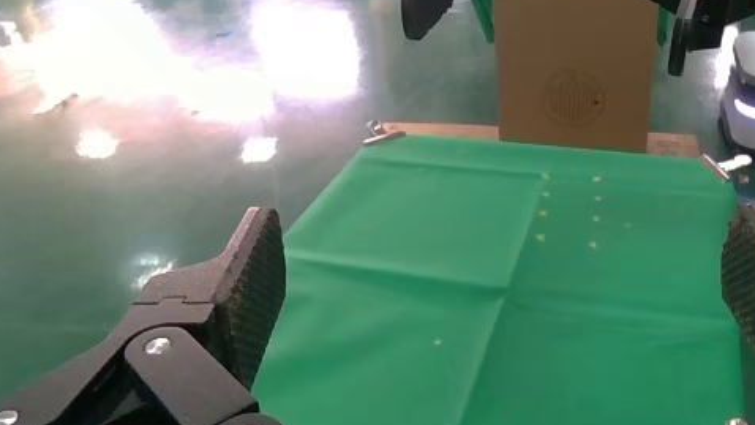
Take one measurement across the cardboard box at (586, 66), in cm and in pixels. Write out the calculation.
Real size ≈ 37.4 cm
Edges: (496, 58), (652, 72)
Size in pixels = √((652 - 496)² + (72 - 58)²) = 157 px
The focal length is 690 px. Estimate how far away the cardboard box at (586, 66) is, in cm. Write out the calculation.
Distance from the camera = focal length · real size / size in pixels = 690 · 37.4 / 157 = 164.4 cm
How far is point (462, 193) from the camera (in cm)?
97.4
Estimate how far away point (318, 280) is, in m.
0.828
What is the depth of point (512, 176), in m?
1.005
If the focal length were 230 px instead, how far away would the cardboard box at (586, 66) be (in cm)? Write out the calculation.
Distance from the camera = focal length · real size / size in pixels = 230 · 37.4 / 157 = 54.8 cm
